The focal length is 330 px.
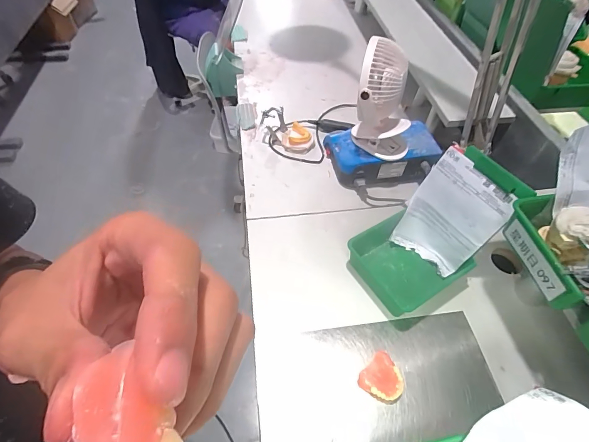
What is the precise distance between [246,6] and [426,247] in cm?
139.2

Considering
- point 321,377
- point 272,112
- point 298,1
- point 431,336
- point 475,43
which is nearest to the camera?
point 321,377

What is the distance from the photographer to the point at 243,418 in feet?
3.752

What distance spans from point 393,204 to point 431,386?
35.0cm

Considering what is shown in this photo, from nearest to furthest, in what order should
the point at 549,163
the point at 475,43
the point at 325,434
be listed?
the point at 325,434, the point at 549,163, the point at 475,43

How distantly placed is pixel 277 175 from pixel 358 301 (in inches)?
13.16

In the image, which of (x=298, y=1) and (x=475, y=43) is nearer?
(x=475, y=43)

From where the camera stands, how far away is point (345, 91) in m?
0.943

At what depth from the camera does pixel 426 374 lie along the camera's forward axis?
1.730 feet

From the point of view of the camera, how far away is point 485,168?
1.717ft

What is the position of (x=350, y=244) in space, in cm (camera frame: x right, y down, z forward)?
(9.7, 4.1, 57.7)

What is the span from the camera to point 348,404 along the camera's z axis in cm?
48.1

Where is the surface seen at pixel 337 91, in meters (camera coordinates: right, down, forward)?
(0.124, -0.372, 0.953)

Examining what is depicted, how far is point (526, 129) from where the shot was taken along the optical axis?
2.137 feet

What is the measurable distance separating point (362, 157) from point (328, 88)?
1.271 feet

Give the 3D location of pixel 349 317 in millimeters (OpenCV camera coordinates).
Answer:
(94, 165, 567)

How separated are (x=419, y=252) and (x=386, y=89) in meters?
0.311

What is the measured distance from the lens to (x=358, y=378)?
498 mm

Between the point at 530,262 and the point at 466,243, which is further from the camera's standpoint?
the point at 466,243

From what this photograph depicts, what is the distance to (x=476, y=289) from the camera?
60.5 cm

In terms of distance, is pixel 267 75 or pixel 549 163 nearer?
pixel 549 163

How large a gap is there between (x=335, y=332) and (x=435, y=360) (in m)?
0.169

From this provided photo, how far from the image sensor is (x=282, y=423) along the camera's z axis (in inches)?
18.59
